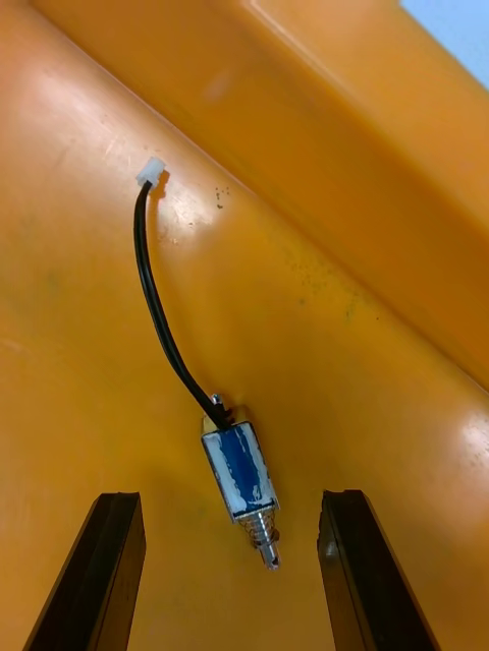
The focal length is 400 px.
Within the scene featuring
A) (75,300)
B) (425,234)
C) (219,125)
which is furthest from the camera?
(75,300)

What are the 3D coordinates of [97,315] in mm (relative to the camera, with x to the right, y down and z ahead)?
(-42, 0, 124)

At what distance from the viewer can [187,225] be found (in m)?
0.123

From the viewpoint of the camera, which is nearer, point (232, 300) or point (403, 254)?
point (403, 254)

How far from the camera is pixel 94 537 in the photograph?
0.283 ft

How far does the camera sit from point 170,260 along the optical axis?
0.404ft

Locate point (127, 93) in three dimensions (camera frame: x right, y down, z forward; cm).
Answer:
(-3.2, -6.6, 11.8)

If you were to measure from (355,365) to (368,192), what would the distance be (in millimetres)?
68

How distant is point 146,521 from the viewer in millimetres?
131

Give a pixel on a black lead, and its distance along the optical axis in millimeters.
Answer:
(163, 316), 107 millimeters

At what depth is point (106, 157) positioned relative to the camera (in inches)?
4.69

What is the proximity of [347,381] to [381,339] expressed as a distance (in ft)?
0.058

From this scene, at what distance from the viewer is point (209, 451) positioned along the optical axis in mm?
116

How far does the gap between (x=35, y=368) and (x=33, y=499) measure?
0.142 feet

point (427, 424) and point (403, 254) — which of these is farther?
point (427, 424)

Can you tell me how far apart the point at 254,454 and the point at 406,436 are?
0.054 m

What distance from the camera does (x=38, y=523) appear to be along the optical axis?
129 mm

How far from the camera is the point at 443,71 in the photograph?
0.057 meters
